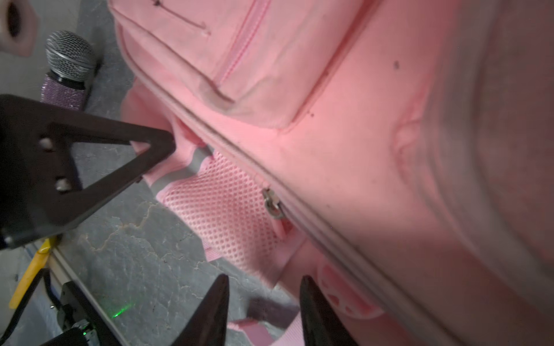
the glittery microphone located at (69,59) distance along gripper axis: 22 cm
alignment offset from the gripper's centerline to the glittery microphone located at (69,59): left 26 cm, then up 10 cm
